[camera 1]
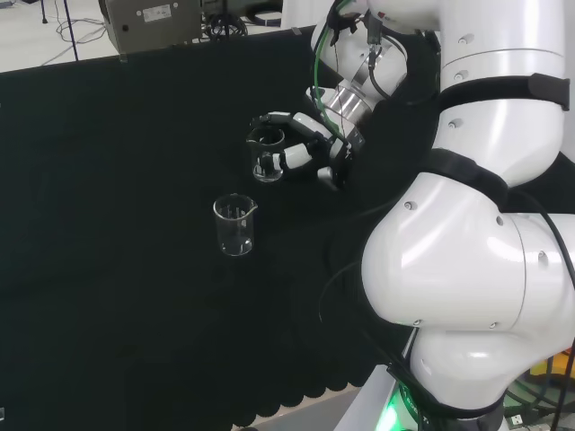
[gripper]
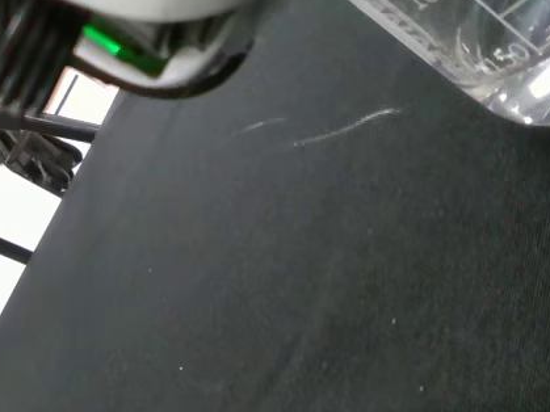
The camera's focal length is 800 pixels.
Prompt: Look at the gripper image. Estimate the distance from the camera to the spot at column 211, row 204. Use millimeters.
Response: 294 mm

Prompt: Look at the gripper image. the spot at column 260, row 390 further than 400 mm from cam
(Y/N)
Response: N

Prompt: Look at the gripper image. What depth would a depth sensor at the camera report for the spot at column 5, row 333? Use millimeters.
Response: 520 mm

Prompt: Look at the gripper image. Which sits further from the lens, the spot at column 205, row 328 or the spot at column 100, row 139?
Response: the spot at column 100, row 139

